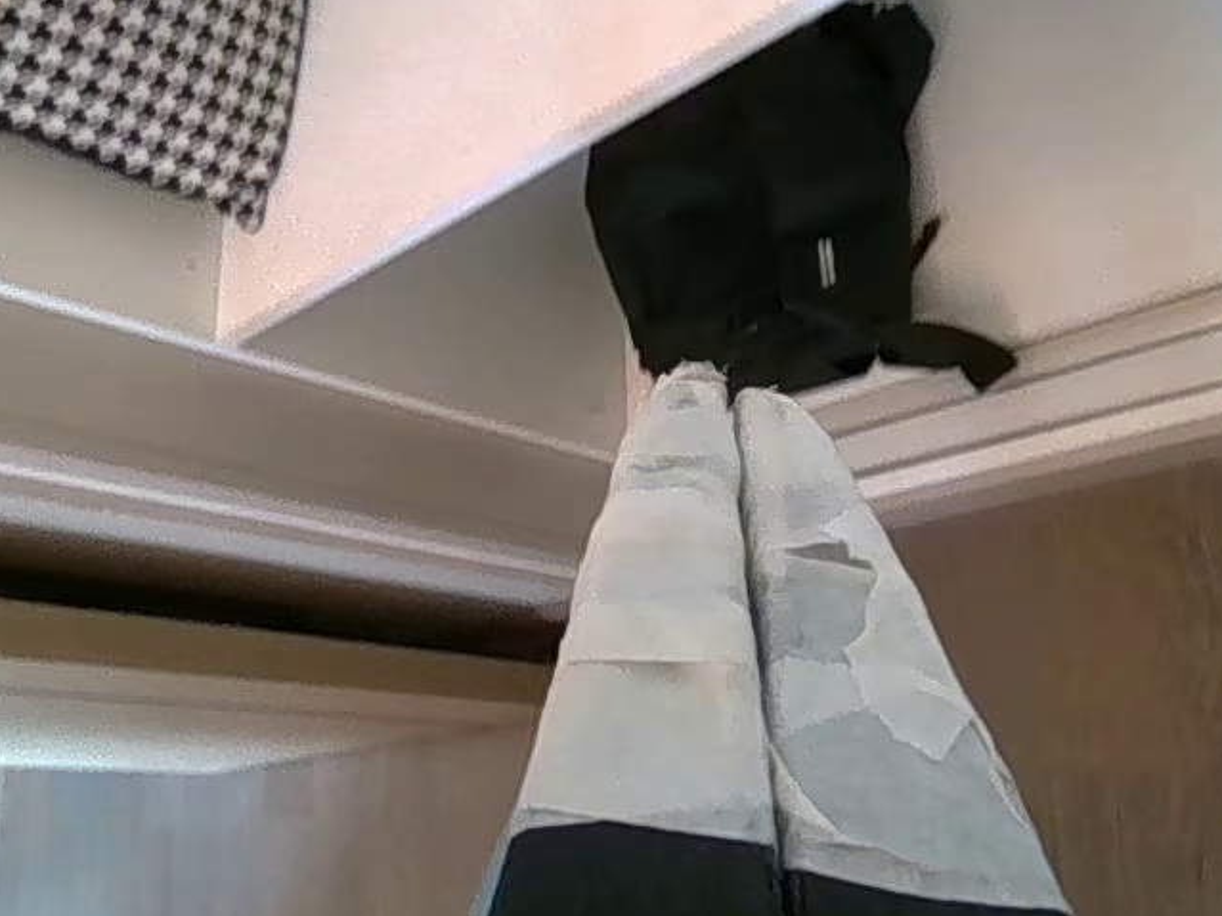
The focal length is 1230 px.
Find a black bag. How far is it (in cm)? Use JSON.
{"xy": [762, 245], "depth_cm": 107.4}
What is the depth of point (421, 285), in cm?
113.4
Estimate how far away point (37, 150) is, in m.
0.899
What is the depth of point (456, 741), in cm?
152.4
